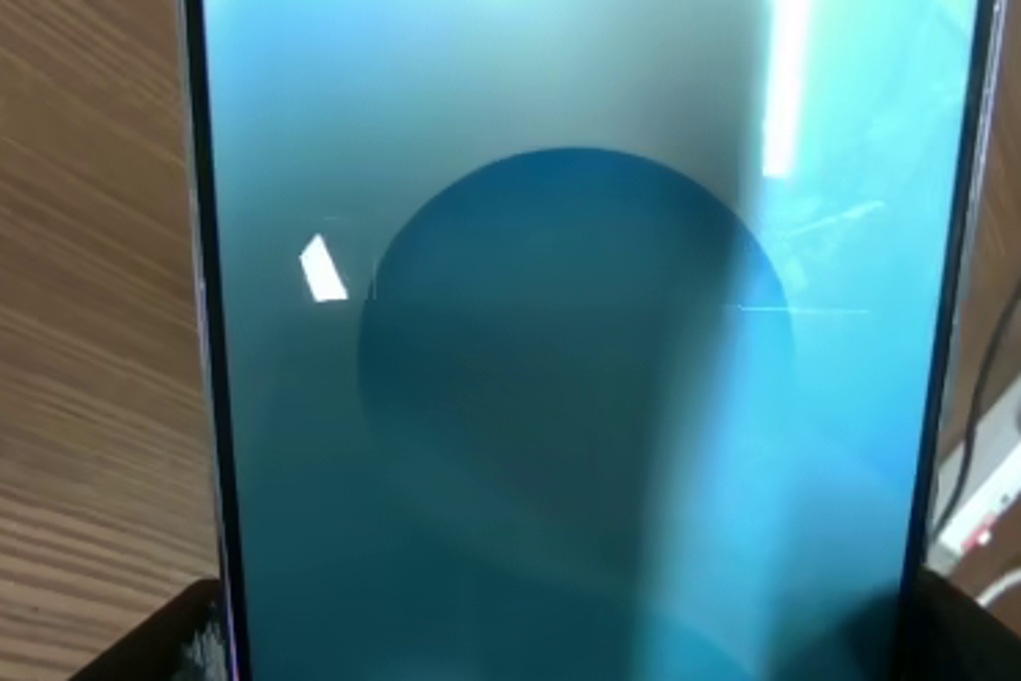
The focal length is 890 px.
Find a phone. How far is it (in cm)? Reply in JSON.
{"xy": [594, 53], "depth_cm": 7.5}
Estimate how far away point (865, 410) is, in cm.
8.4
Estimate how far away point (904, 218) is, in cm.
8.0
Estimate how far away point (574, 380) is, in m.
0.082
